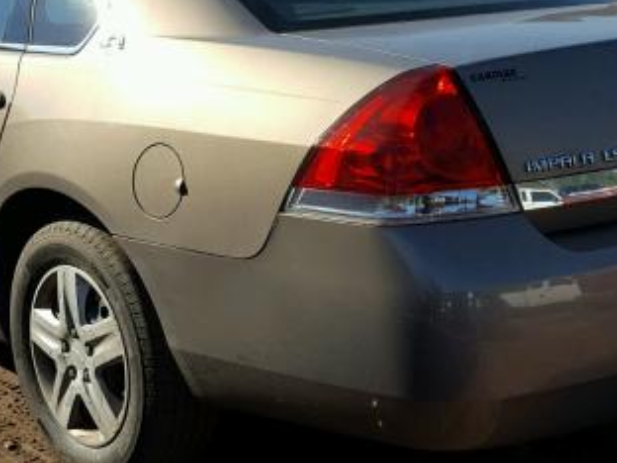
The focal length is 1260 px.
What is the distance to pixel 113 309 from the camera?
312 cm

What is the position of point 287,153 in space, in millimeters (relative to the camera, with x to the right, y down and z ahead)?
(-45, -168, 2693)

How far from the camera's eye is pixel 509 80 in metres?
2.69

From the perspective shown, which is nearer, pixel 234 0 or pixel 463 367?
pixel 463 367

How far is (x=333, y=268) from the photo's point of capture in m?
2.63

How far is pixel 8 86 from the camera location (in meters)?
3.45

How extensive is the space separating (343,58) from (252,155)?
299mm

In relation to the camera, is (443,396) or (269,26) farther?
(269,26)

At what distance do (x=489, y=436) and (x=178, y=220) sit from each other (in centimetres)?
84

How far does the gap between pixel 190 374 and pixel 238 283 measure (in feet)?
1.09

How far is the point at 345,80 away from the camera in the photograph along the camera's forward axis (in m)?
2.70

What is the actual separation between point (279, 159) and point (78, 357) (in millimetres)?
971

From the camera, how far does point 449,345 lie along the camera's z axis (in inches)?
101

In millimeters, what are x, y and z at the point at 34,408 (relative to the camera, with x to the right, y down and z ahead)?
(-776, 501, 3552)

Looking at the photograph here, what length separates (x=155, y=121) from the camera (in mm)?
2963

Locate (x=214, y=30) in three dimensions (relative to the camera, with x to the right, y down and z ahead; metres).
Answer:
(-0.23, -0.49, 3.05)

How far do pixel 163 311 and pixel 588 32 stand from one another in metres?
1.20

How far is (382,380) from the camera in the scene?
2.63 m

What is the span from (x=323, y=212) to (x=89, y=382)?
39.9 inches

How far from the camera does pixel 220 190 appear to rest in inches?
110
